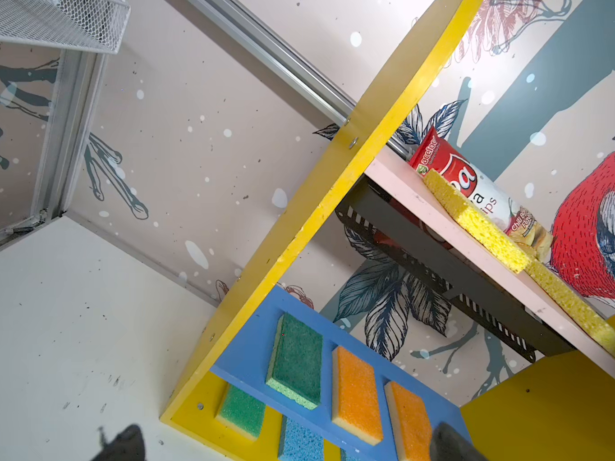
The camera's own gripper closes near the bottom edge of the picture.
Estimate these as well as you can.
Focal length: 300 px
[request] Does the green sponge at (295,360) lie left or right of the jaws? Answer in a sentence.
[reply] To grasp the green sponge at (295,360), the jaws have to slide right.
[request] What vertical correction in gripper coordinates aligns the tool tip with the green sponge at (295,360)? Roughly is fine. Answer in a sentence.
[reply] The up/down offset of the green sponge at (295,360) from the tool axis, in the gripper's own frame, is 0.20 metres down.
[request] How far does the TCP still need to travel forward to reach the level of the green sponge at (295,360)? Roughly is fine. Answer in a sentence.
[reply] Counting only the direction the gripper points, the green sponge at (295,360) is ahead of the jaw tips by 0.24 metres.
